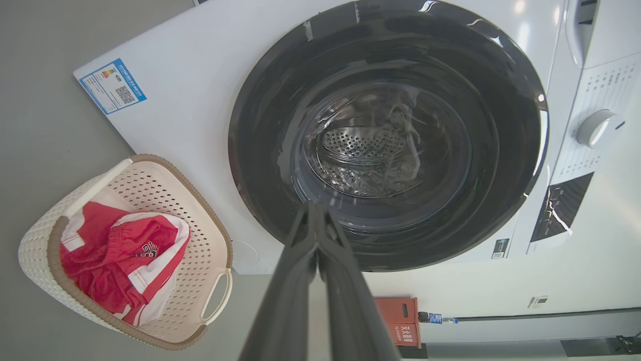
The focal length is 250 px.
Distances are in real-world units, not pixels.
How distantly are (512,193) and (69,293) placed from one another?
23.57 inches

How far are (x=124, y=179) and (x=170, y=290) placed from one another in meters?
0.229

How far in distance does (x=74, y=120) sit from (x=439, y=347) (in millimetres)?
2313

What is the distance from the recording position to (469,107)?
13.10 inches

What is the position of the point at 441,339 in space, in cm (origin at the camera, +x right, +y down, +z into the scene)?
(86.3, 118.1, 167.4)

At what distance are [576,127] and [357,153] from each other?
0.329 meters

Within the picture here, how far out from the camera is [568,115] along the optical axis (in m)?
0.327

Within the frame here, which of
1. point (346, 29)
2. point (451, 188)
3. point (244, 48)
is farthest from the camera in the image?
point (451, 188)

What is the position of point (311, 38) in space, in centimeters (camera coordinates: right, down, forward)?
(-1.0, -16.1, 29.2)

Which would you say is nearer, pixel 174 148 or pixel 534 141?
pixel 534 141

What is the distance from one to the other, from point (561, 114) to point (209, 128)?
0.539 metres

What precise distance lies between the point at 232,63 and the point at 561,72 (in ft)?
1.444

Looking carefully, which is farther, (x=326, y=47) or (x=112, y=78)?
(x=112, y=78)

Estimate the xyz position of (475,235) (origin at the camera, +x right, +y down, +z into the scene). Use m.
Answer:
(0.281, 0.114, 0.431)

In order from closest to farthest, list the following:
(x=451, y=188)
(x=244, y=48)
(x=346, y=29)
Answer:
(x=346, y=29) → (x=244, y=48) → (x=451, y=188)

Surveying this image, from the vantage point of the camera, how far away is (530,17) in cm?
26.8

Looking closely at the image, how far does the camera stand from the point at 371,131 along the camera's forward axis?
43.6cm

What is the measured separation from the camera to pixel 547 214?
426mm

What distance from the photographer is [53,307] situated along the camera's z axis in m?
0.337

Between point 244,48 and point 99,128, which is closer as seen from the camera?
point 244,48

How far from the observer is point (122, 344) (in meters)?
0.418

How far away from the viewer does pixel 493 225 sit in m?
0.409

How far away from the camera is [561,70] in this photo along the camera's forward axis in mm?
295
